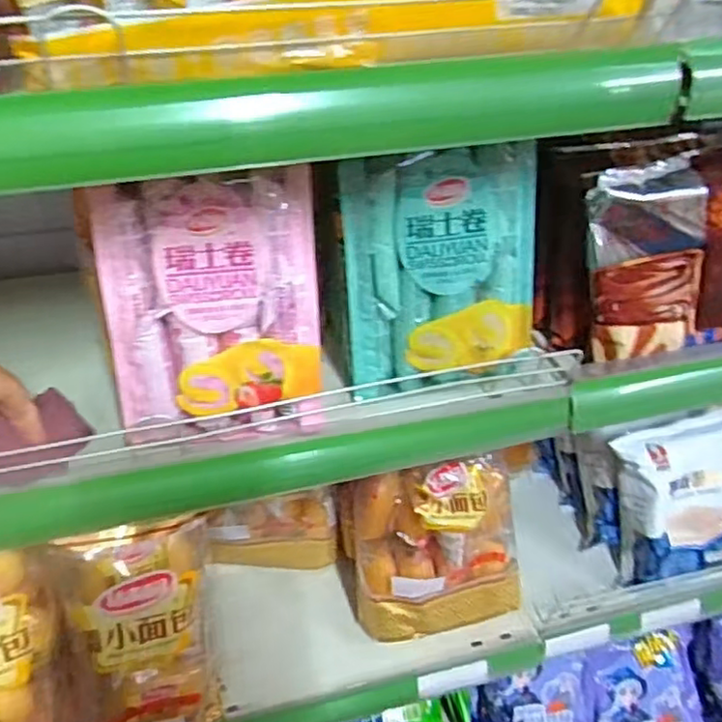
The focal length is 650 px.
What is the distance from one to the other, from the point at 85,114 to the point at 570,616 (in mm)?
621

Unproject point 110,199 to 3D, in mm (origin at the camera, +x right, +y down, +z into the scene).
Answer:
(-153, -99, 385)

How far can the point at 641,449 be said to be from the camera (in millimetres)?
663

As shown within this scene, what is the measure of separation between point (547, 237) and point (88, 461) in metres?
0.392

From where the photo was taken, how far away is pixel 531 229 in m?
0.454

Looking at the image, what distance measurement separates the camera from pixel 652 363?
53.6cm

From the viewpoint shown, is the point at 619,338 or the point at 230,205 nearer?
the point at 230,205

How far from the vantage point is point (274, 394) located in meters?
0.449

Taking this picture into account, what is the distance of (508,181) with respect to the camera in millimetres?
434

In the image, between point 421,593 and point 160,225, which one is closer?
point 160,225

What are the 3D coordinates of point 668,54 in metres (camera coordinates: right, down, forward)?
(0.169, -0.170, 0.360)

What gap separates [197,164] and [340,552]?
0.466 metres

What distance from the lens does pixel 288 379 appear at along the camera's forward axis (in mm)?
448

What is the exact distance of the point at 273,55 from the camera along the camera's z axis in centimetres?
30.1

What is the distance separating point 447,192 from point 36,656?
0.441 meters

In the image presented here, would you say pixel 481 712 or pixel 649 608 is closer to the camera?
pixel 649 608

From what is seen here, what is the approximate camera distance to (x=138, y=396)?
42.5 cm

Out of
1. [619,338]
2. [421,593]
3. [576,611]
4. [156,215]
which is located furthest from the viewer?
[576,611]

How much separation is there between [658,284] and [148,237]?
38.0cm

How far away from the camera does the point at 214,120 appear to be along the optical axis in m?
0.335

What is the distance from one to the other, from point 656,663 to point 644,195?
62.6 cm

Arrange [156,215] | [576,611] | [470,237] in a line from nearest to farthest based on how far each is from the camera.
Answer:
[156,215] < [470,237] < [576,611]

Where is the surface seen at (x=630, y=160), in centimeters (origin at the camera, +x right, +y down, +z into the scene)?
(20.1, -15.2, 49.0)
